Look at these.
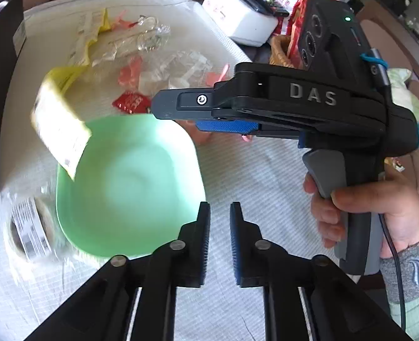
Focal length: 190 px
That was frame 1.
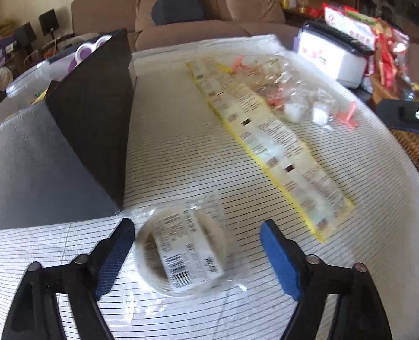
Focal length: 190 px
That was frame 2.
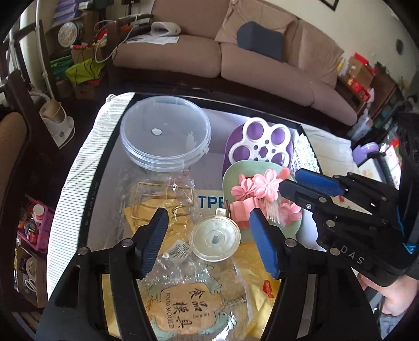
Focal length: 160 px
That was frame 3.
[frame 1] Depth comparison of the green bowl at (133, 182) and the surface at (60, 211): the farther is the green bowl at (133, 182).
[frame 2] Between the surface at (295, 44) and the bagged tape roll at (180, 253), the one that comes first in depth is the bagged tape roll at (180, 253).
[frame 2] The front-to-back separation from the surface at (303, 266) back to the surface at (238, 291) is 41 mm.
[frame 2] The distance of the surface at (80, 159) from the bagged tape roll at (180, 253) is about 82 mm.
